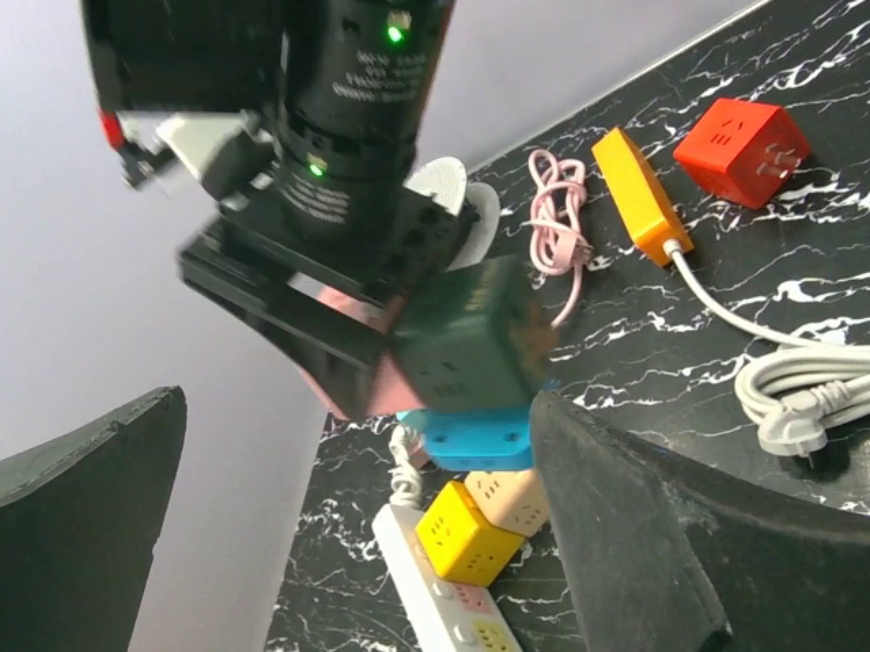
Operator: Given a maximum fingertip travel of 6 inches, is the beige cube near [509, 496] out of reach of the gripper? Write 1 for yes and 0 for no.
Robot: 1
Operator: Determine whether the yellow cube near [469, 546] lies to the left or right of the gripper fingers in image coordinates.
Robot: right
